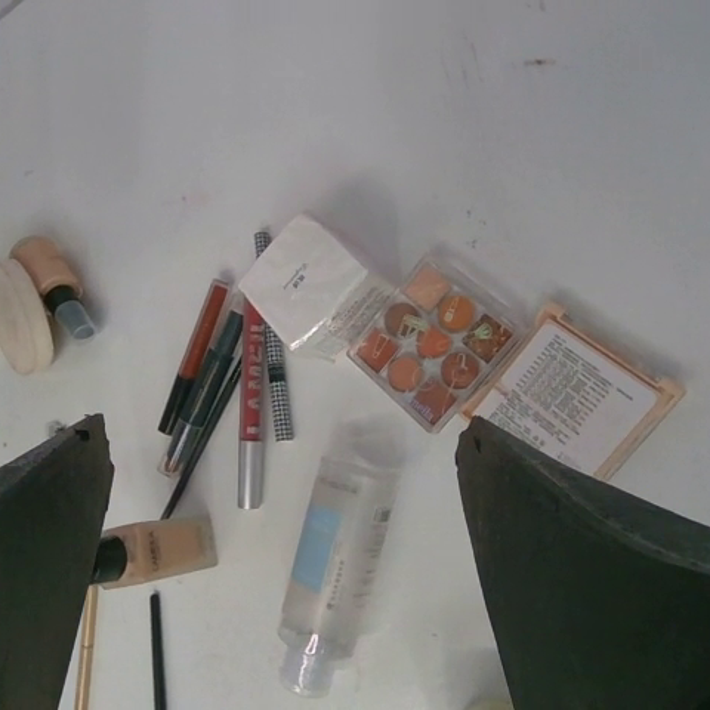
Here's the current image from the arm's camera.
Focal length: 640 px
If I wanted my jaws lined up with the tan foundation bottle at 153,550, how far would I slide sideways?
(A) left by 7.2 centimeters
(B) right by 7.2 centimeters
Answer: A
If I wanted my jaws lined up with the reddish-pan palette at 435,343, how far would I slide sideways?
(A) left by 7.6 centimeters
(B) right by 7.6 centimeters
Answer: B
Is the reddish-pan palette at 435,343 still farther away than 5.4 centimeters along the line the tool tip is pointing?
(A) No
(B) Yes
Answer: B
How far forward is the tan foundation bottle at 153,550, measured from the fingertips along where the gripper points?
(A) 5.3 centimeters
(B) 9.9 centimeters
(C) 35.3 centimeters
(D) 18.7 centimeters
Answer: A
